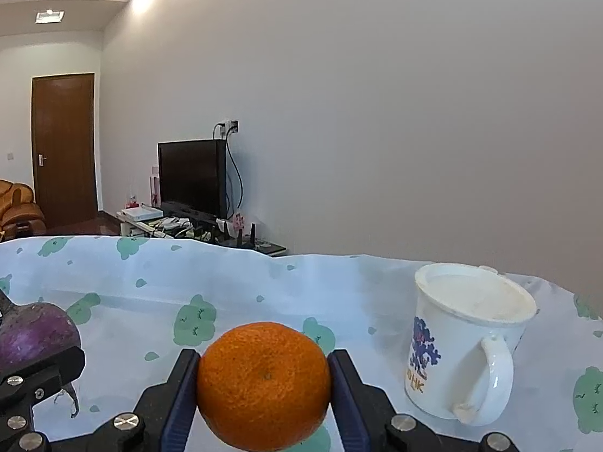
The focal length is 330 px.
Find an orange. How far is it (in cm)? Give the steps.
Pixel: (262, 376)
Edges: (197, 387), (330, 387)
Span in pixels = 330 - 197 = 133 px
True span ~ 4.3 cm
Distance = focal length * true span / span in pixels = 330 * 4.3 / 133 = 10.7 cm
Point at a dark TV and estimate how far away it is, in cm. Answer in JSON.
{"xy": [192, 173], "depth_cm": 190.2}
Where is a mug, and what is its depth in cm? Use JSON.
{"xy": [473, 315], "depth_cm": 17.1}
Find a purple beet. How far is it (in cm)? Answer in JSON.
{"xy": [33, 332], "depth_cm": 13.1}
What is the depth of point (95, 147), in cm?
379.0
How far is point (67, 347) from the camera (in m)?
0.140
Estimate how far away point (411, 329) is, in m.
0.295
